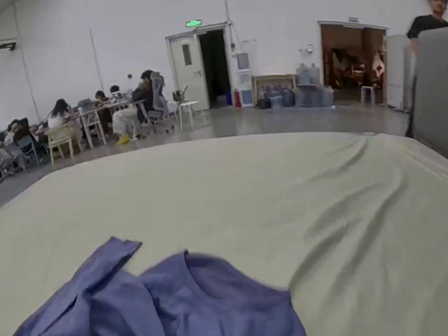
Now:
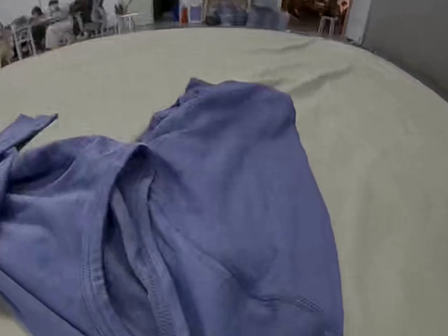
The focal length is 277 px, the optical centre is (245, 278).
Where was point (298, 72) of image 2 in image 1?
[364, 202]
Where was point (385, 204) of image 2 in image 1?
out of view
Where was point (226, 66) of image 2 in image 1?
[304, 204]
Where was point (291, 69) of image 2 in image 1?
[358, 200]
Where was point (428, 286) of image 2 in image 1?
out of view
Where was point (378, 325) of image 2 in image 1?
out of view
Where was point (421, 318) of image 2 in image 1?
out of view
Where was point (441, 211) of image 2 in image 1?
out of view
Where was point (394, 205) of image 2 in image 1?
out of view
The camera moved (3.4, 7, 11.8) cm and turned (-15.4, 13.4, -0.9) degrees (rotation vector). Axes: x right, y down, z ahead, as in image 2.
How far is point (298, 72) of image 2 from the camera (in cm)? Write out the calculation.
In image 1: (364, 202)
Lens distortion: too large to triangulate
Depth ≈ 40.6 cm
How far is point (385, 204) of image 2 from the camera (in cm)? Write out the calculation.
In image 1: out of view, so can't triangulate
Depth ≈ 20.8 cm
